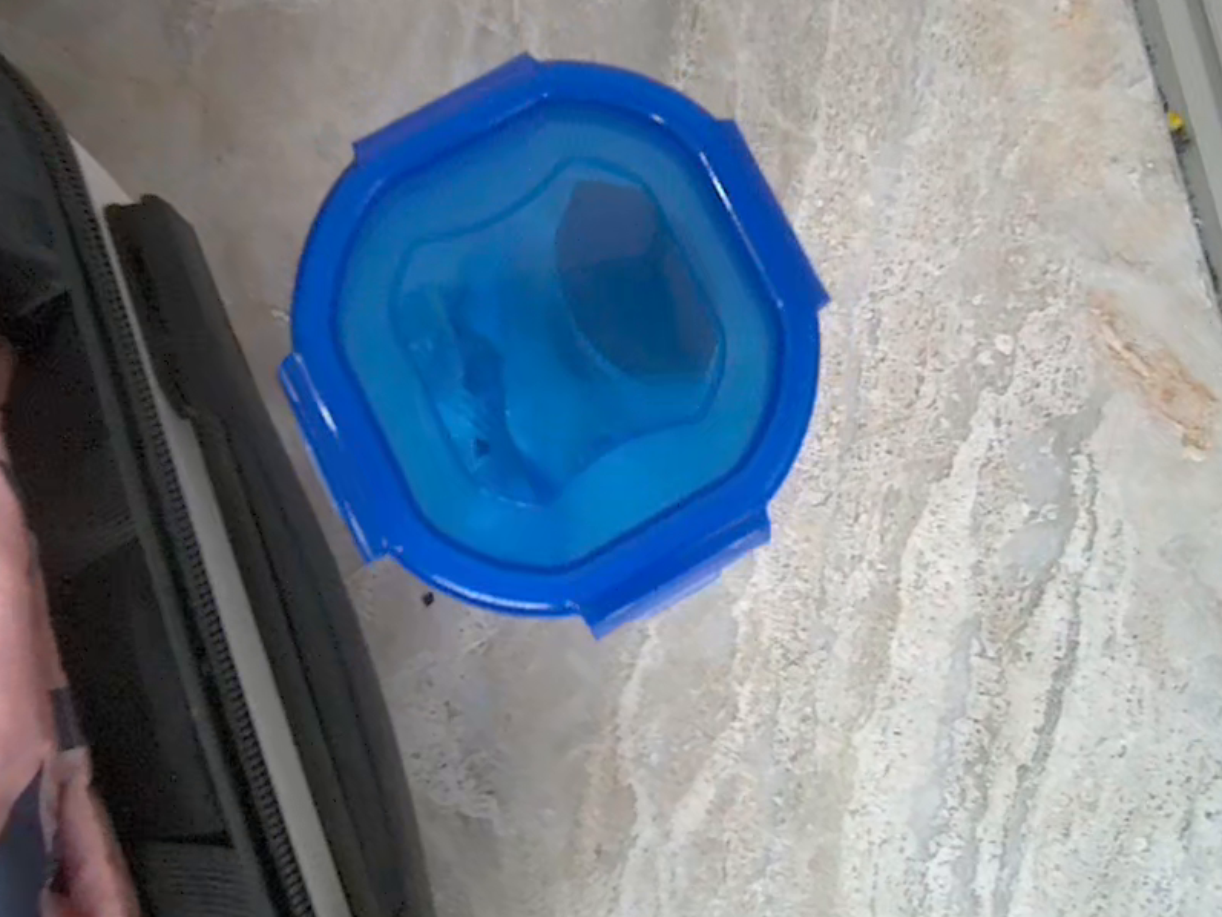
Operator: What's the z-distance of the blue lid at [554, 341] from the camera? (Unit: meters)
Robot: roughly 0.191 m
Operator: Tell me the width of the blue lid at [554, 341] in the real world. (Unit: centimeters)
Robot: roughly 8.6 cm
